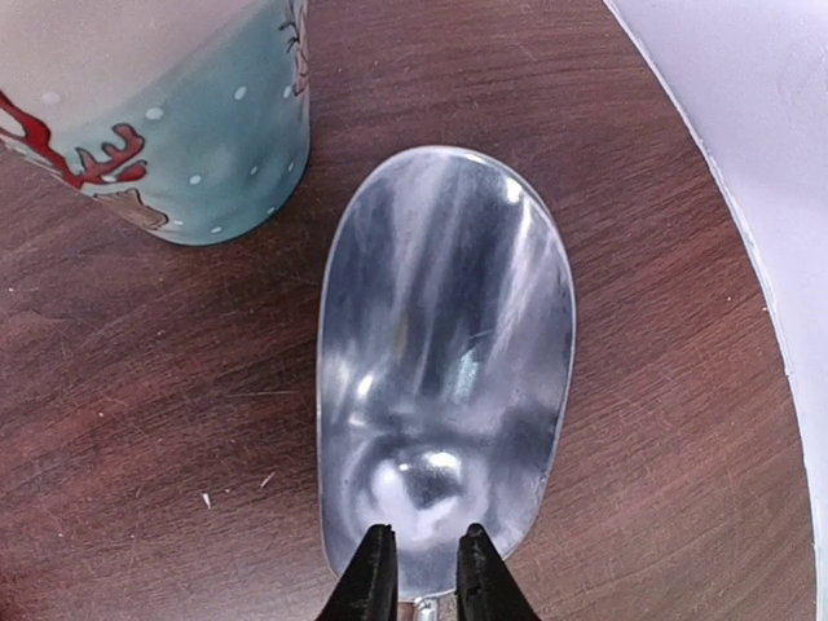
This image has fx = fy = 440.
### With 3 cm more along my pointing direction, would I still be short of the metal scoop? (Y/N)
N

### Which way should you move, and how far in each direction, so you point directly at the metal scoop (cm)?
Left by 0.3 cm, up by 4.1 cm

